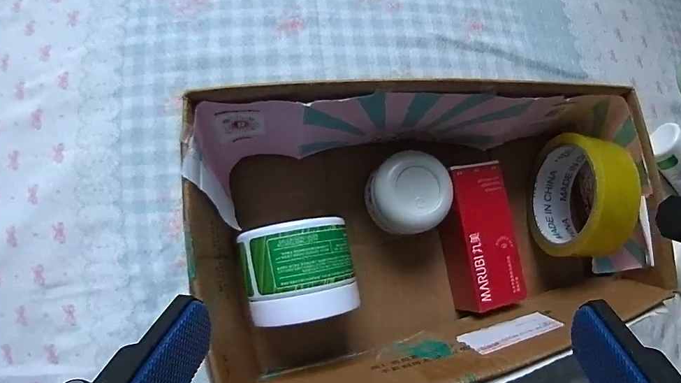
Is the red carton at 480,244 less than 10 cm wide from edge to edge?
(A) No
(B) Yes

B

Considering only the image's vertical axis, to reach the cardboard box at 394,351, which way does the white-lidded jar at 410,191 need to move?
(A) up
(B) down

B

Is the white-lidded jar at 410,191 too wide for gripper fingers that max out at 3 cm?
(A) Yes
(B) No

A

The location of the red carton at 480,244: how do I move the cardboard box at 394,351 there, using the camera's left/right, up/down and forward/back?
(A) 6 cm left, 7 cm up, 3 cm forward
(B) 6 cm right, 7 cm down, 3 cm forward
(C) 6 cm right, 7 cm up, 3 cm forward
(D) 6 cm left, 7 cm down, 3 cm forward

C

